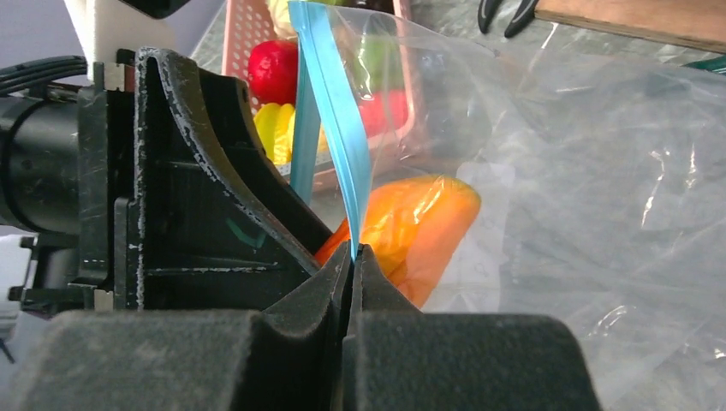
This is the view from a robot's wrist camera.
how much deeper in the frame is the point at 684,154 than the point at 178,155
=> 139 mm.
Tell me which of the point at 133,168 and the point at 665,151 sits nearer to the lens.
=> The point at 133,168.
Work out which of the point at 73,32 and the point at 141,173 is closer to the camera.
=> The point at 141,173.
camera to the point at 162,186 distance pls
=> 132 mm.
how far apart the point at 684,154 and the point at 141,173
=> 345 mm.
